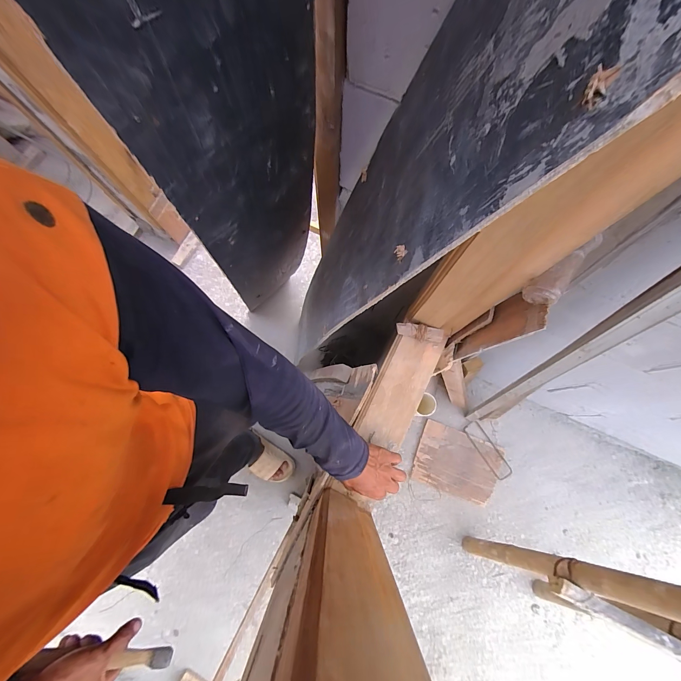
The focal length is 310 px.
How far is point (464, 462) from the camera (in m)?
1.30
